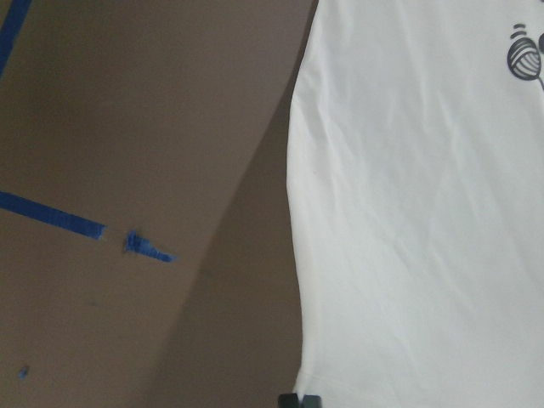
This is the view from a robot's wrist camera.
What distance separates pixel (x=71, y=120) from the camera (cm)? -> I'd estimate 24.7 cm.
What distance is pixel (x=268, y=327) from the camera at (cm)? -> Estimated at 26.7 cm.
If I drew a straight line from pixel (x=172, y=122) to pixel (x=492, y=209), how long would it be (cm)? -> Estimated: 23.4 cm.
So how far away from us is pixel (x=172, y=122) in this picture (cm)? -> 25.6 cm or so.
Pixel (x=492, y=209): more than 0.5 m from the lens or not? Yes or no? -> no
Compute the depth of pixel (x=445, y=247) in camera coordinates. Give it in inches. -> That's 11.1 in.
